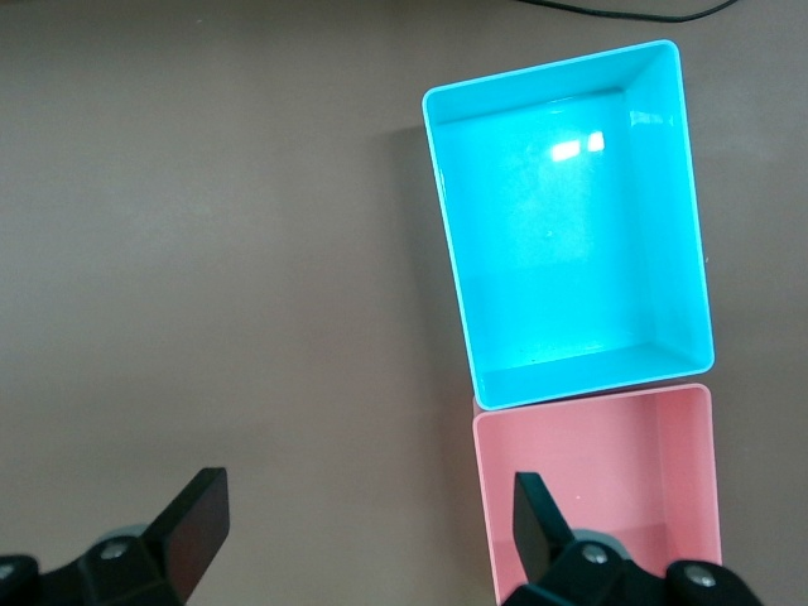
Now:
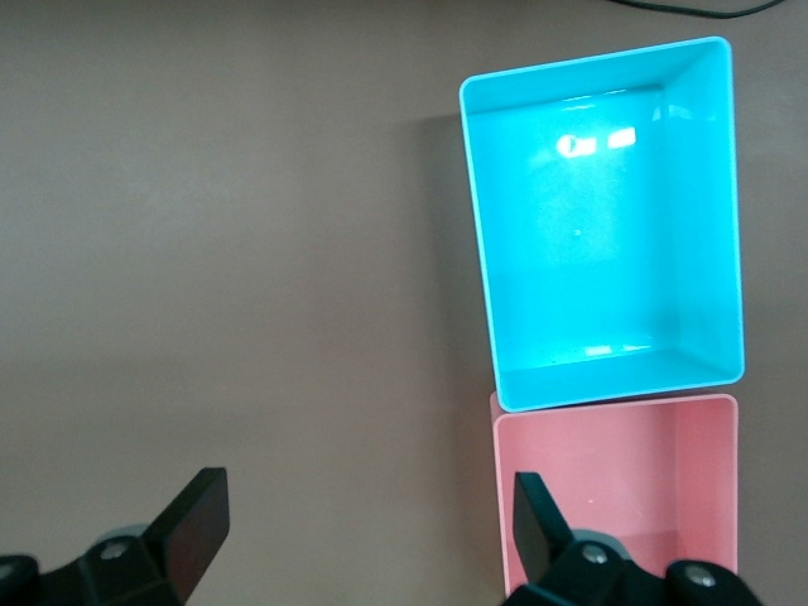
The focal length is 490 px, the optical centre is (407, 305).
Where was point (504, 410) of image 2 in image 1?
[482, 409]
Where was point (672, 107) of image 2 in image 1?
[632, 110]
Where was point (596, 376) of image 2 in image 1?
[573, 373]
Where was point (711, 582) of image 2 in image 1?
on the gripper
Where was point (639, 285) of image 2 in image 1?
[612, 282]
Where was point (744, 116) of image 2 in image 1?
[703, 114]
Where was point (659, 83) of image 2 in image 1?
[619, 87]
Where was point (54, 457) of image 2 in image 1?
[50, 476]
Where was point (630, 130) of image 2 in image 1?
[597, 134]
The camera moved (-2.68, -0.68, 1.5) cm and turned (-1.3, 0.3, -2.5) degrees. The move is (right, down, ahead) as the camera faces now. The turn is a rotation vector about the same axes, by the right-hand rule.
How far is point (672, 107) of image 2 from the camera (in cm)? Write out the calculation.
In image 1: (632, 110)
Lens distortion: small
With the camera's turn undone = (632, 110) rotated by (1.3, -0.3, 2.5) degrees = (640, 108)
Parallax in x = 640 - 672 = -32 px
Pixels from centre = 640 - 407 = 233 px
Depth = (focal length * move right - pixels from centre * move ahead) / parallax = (490 * (-2.68) - 233 * 1.5) / (-32) = (-1313.2 - 349.5) / (-32) = -1662.7 / (-32) = 52.0 cm
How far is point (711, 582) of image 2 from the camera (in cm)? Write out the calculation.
In image 1: it moves with the camera, so can't triangulate
Depth by eye: about 9.3 cm
